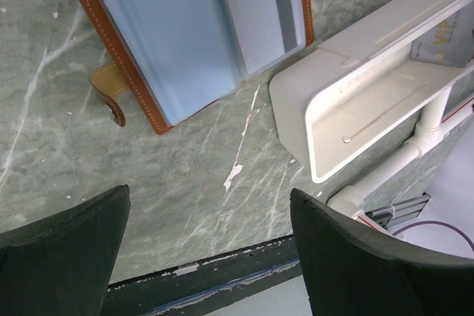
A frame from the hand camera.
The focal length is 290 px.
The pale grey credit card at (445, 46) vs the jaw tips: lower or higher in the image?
higher
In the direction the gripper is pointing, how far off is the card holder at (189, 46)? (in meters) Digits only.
0.096
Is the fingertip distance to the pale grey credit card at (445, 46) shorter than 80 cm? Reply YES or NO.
YES
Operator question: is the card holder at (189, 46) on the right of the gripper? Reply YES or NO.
NO
